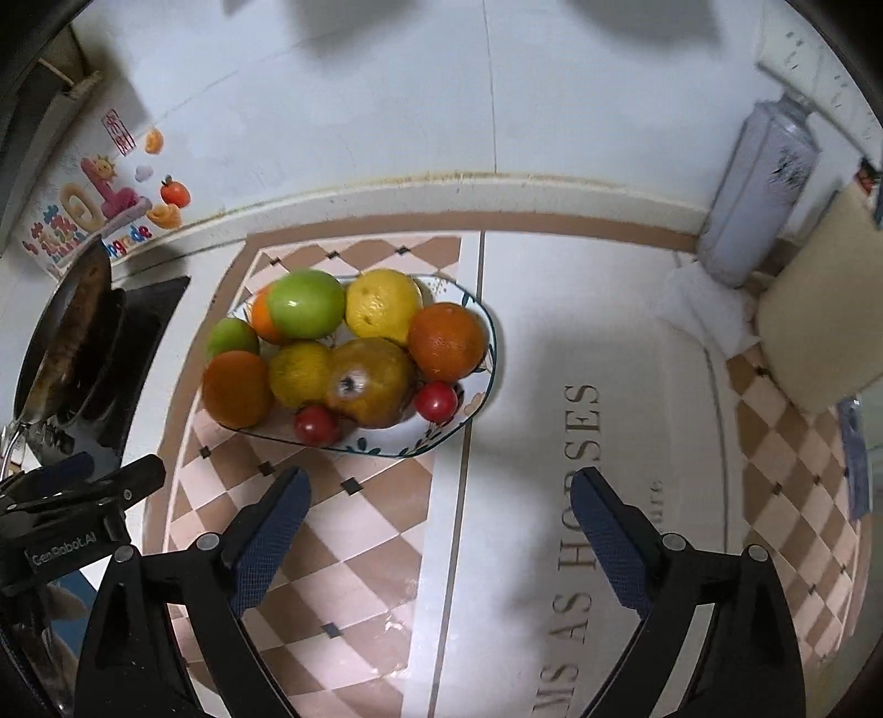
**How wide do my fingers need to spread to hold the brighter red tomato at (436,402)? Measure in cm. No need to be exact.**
3 centimetres

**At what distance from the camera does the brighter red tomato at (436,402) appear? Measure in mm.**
226 millimetres

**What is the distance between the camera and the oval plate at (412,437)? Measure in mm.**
236 millimetres

